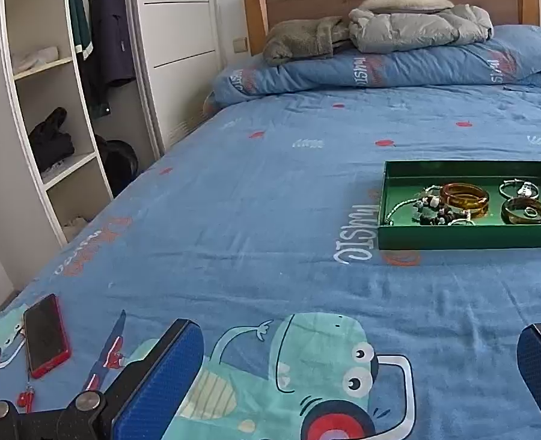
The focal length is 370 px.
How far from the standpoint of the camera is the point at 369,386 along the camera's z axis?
0.985 ft

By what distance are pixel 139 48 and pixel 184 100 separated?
0.390 metres

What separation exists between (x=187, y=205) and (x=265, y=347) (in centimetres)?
40.6

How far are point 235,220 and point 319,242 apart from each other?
0.169 m

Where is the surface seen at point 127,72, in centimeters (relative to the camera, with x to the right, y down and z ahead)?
(-63.4, -60.1, 140.3)

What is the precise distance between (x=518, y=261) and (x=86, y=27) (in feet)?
5.130

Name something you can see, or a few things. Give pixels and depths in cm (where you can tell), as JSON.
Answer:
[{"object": "open wardrobe", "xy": [52, 44]}, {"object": "red phone", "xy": [44, 334]}, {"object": "green tray", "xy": [485, 235], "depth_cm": 39.5}, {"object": "amber bangle", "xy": [465, 196]}, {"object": "beaded string", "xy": [434, 211]}, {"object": "dark brown bangle", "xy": [525, 211]}]

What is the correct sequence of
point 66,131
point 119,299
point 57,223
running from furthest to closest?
point 66,131 > point 57,223 > point 119,299

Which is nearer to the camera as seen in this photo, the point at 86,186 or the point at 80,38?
the point at 80,38

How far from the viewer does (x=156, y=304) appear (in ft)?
1.551

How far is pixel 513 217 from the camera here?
0.425 m

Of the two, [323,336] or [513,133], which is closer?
[323,336]

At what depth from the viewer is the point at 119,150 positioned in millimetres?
1582

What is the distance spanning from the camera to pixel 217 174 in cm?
82.2

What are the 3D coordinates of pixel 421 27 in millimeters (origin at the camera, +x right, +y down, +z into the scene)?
(553, -760, 1219)

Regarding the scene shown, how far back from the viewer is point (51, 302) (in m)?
0.525

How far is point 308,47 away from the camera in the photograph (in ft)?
4.537

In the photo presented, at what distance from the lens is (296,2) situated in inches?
68.00
